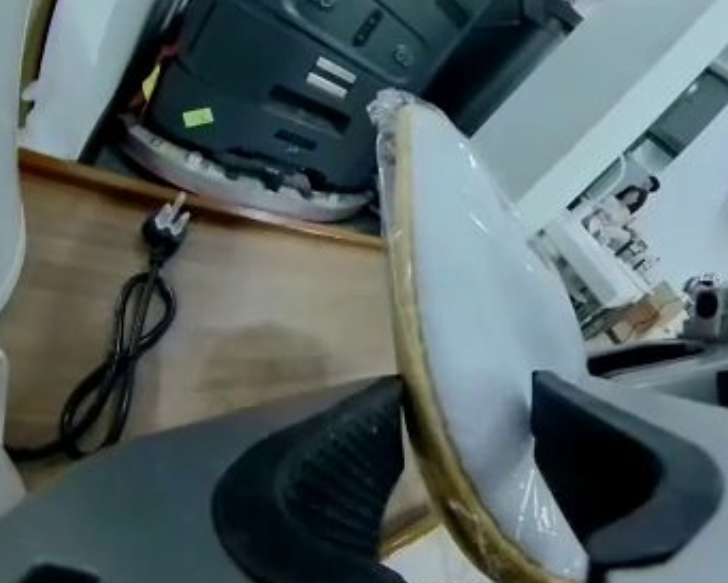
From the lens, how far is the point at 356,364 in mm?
296

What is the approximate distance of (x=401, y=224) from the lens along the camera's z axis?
113mm

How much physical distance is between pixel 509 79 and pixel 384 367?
0.99 meters

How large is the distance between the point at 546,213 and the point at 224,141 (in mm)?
788

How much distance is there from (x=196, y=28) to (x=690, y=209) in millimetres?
6140

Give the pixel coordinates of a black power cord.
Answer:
(122, 341)

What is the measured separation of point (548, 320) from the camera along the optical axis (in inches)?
4.59

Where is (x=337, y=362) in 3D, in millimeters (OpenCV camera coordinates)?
(-24, 61, 288)

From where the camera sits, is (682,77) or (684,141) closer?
(682,77)

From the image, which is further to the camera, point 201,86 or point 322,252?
point 201,86

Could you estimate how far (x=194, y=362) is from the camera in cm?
22.6

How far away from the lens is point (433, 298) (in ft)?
0.35

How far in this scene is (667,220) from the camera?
3552 mm

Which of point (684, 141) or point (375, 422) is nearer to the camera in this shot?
point (375, 422)

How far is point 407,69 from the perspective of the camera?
0.65 metres

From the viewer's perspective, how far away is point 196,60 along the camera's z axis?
1.773ft

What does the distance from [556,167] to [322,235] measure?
0.53 meters

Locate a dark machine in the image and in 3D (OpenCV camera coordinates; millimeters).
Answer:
(369, 13), at (-28, -548, 511)

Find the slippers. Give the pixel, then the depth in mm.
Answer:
[456, 298], 108 mm

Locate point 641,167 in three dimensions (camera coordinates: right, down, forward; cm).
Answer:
(483.7, -210.5, 395.2)
